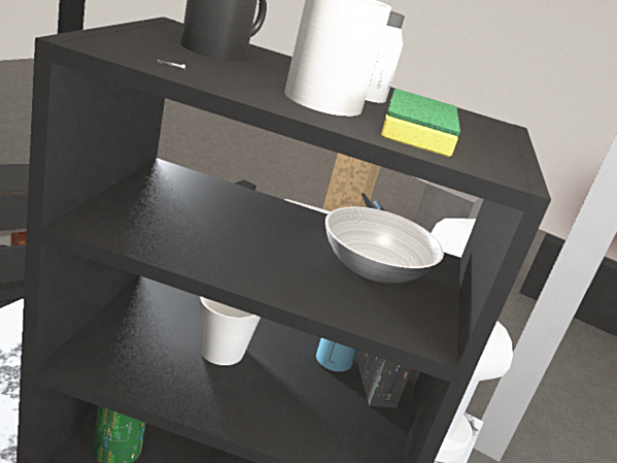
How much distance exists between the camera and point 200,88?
0.57 meters

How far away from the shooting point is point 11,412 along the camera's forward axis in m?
0.95

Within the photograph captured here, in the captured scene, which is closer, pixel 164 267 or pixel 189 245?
pixel 164 267

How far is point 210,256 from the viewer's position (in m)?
0.69

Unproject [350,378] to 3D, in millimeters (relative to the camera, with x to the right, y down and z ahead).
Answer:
(59, 205, 867)

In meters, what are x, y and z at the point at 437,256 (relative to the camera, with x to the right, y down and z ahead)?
(0.153, 0.029, 0.738)

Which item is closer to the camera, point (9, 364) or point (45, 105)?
point (45, 105)

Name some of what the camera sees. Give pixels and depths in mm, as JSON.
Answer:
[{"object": "bowl", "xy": [381, 244], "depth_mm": 796}, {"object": "mug", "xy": [223, 22], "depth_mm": 668}, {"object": "cup", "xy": [225, 332], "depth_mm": 797}]

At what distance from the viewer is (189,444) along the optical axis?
0.95 metres

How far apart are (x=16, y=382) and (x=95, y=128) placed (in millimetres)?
515

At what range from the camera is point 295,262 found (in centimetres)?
72.4

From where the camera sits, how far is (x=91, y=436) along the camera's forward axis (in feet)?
3.02

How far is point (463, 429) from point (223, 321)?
1.781ft

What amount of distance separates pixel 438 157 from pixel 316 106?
0.415 ft

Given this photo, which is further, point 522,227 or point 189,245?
point 189,245

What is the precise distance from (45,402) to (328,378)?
0.36 metres

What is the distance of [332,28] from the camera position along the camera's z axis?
1.856 ft

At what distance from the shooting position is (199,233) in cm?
73.2
